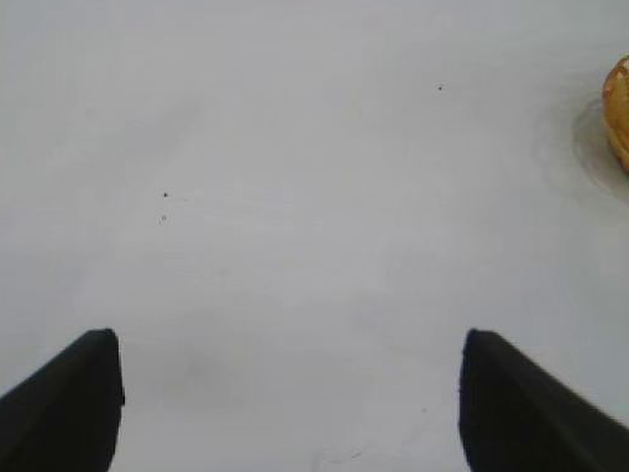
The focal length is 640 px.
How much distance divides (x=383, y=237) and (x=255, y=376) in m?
0.122

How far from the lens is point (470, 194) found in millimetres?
434

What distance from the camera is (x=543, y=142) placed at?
46.3 centimetres

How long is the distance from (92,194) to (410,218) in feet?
0.695

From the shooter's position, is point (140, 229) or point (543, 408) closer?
point (543, 408)

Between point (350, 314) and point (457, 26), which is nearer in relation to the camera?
point (350, 314)

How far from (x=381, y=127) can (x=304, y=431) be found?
22.8 cm

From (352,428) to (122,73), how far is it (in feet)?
1.043

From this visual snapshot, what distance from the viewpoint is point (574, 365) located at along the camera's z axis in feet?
1.206

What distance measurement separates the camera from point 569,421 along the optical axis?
0.089m

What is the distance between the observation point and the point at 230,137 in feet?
1.493

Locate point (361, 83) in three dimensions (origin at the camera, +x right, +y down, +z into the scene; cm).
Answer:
(3.6, -11.7, 49.1)

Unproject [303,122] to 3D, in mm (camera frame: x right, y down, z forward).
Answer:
(-8, -83, 465)

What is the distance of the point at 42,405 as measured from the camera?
0.090 meters

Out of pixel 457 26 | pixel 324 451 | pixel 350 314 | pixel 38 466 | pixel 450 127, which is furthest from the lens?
pixel 457 26

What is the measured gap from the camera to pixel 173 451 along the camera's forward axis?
0.331 meters

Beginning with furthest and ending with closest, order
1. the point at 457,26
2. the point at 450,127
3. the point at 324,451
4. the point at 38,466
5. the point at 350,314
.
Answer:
the point at 457,26 → the point at 450,127 → the point at 350,314 → the point at 324,451 → the point at 38,466

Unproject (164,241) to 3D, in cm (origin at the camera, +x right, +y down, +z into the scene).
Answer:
(-9.5, 0.4, 40.3)

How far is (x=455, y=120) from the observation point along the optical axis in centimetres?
47.3

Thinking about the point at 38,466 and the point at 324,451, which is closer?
the point at 38,466

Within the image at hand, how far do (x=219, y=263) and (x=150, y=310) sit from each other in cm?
5.1

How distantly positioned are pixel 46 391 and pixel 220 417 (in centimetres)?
25.9

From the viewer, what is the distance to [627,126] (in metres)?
0.427
